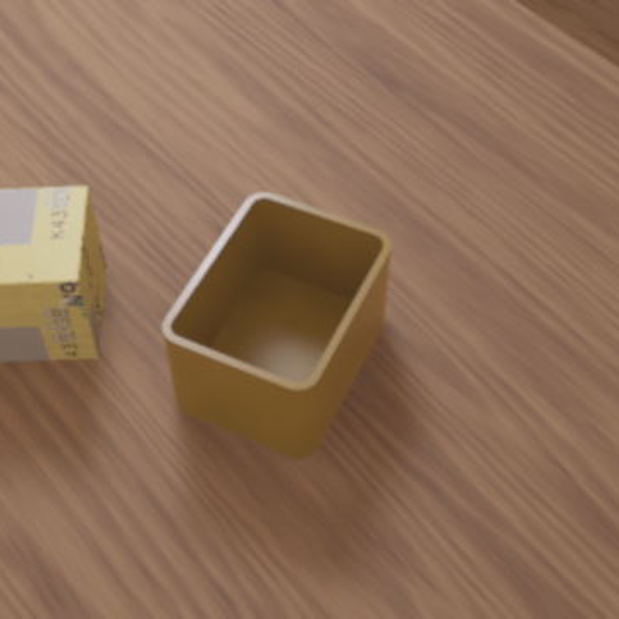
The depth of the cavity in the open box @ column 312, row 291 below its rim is 65 mm.
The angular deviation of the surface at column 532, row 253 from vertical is 90°.
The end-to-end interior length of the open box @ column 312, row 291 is 106 mm.
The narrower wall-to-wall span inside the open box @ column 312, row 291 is 79 mm.
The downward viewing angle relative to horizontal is 53°.
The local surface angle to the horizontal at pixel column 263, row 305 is 0°.
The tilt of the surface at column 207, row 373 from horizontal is 90°.
